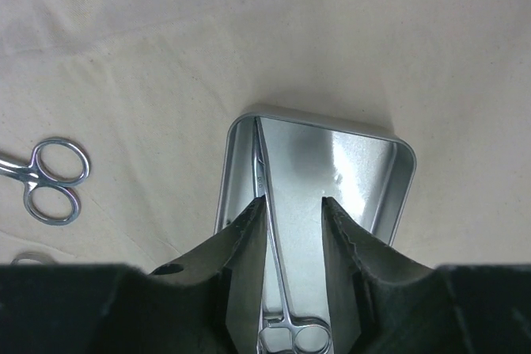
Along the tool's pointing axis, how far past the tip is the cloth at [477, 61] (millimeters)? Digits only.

66

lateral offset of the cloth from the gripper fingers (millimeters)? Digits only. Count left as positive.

-92

